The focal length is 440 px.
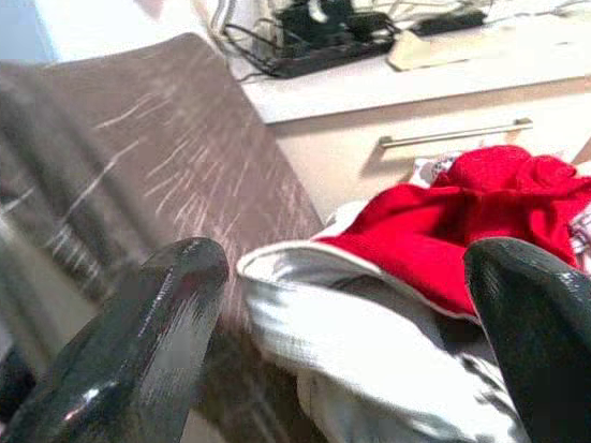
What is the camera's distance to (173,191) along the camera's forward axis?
0.33m

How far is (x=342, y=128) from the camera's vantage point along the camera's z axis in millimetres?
598

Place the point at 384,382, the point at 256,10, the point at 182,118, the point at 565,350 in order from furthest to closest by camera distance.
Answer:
the point at 256,10 > the point at 182,118 > the point at 384,382 > the point at 565,350

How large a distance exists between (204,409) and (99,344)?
0.30m

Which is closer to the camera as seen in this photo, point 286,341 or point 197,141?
point 286,341

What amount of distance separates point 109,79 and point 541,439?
0.35 metres

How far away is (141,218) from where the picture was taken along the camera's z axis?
0.28 m

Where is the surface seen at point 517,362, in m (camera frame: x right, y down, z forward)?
(0.041, 0.026, 0.080)

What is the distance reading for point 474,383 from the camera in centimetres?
24.1

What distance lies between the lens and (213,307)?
9.6 centimetres

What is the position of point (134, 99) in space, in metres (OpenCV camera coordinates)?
(-0.126, -0.096, 0.344)

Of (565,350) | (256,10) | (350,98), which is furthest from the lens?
(256,10)

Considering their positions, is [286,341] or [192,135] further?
[192,135]

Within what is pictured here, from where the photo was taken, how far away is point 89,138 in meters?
0.26

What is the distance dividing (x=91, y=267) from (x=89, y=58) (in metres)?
0.17

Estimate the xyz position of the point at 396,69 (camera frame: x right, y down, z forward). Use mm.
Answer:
(140, -211, 596)

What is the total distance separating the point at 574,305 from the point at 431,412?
18.2 cm

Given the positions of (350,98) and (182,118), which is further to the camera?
(350,98)

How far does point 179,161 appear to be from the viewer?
357 mm

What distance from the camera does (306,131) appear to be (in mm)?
605

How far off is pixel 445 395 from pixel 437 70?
1.447 ft

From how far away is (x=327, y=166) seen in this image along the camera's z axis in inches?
24.79

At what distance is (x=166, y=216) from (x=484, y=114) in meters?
0.45
